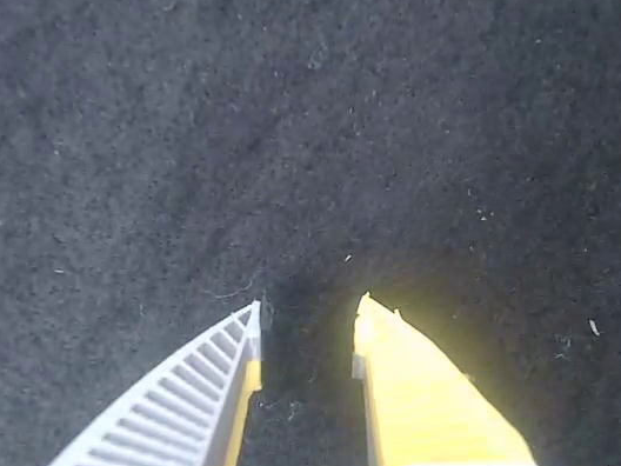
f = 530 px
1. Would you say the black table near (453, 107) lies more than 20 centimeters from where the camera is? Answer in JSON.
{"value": false}
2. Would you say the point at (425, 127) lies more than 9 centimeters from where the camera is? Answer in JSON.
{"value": true}
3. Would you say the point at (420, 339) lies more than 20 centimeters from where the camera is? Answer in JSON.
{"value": false}
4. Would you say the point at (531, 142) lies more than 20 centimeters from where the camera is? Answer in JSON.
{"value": false}
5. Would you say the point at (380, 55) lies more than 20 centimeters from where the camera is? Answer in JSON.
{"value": false}
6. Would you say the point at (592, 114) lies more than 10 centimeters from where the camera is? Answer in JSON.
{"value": true}
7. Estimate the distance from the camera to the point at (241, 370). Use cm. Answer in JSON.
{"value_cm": 10.7}
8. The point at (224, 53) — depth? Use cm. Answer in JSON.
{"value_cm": 12.5}
